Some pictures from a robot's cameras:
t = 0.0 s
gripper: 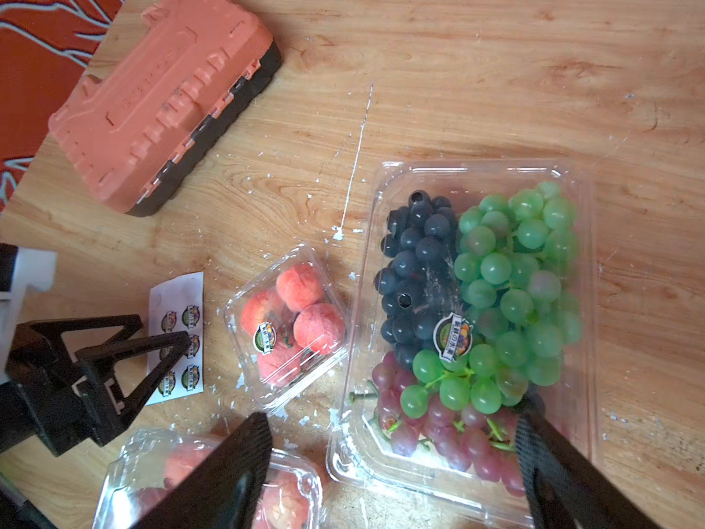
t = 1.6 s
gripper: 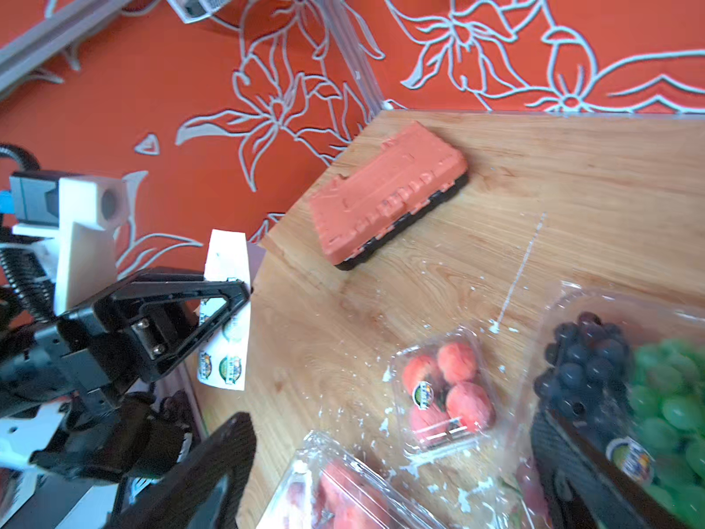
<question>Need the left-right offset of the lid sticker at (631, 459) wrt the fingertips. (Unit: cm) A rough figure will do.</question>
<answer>Right: 14 cm</answer>
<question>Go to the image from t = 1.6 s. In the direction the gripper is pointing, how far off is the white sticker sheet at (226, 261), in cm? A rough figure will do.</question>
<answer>15 cm</answer>
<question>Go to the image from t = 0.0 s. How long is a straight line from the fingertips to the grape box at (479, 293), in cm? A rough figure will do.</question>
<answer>11 cm</answer>
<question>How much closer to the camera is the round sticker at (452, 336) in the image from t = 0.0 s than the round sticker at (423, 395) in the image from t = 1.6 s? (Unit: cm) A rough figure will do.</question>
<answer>13 cm</answer>
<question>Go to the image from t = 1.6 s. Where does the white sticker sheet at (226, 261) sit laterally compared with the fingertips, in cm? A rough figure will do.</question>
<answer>Left: 14 cm</answer>
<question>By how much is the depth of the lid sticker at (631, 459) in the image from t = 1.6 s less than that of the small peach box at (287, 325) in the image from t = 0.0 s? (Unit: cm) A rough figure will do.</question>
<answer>8 cm</answer>
